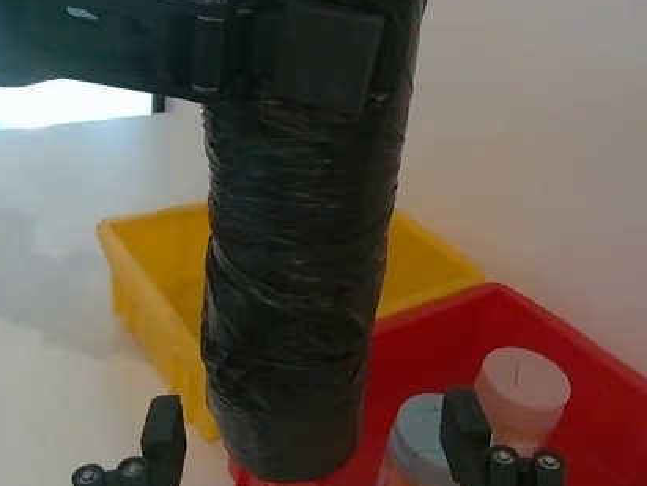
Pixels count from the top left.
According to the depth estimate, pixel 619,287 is forty-eight centimetres from the camera.
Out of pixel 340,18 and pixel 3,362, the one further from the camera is pixel 3,362.
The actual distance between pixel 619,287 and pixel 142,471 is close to forty-four centimetres.
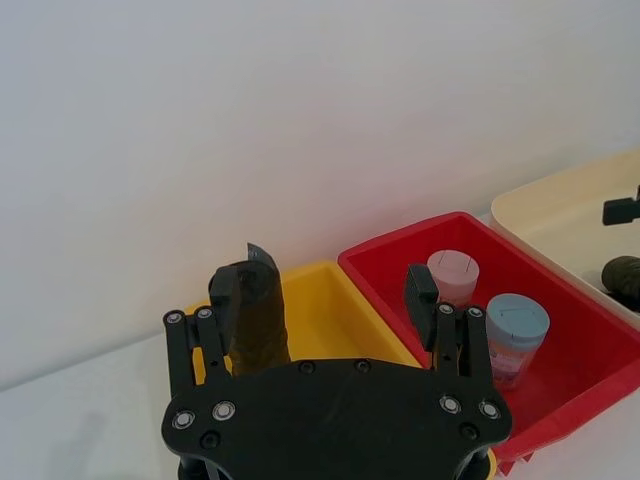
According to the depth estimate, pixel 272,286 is twenty-six centimetres from the camera.
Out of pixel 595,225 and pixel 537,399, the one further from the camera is pixel 595,225.
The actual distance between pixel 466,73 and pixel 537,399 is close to thirty-six centimetres.
